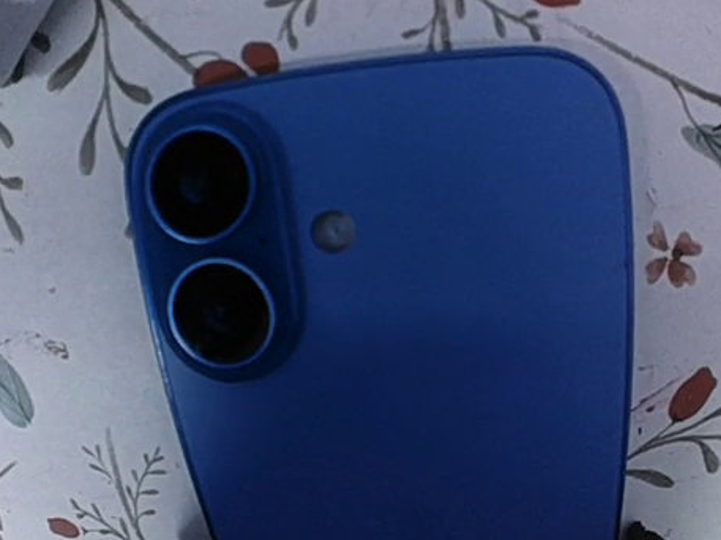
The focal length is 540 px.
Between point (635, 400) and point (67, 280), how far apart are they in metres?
0.10

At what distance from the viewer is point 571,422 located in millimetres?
76

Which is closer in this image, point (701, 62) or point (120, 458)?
point (701, 62)

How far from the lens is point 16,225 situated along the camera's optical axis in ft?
0.27

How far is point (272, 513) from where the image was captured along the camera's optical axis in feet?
0.27

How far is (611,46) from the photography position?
6.9 centimetres

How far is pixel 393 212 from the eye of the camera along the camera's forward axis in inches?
2.83

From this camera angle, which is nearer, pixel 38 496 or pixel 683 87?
pixel 683 87

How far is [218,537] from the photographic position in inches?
3.34

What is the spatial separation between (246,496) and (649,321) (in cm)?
7.2

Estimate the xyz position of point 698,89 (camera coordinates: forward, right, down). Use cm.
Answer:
(6.9, 5.2, -2.9)

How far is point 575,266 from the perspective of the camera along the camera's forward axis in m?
0.07

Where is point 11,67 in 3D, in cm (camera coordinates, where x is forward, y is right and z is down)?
(7.4, -5.9, -3.4)

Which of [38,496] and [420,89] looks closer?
[420,89]

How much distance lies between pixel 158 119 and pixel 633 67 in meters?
0.07

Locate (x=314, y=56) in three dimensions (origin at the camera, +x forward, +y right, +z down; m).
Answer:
(0.074, -0.007, -0.031)

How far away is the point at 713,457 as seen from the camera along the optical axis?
0.08 meters

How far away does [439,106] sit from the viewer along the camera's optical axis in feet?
0.23

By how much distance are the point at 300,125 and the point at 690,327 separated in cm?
6.9

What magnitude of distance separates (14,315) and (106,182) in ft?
0.11

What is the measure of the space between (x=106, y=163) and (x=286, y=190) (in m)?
0.03
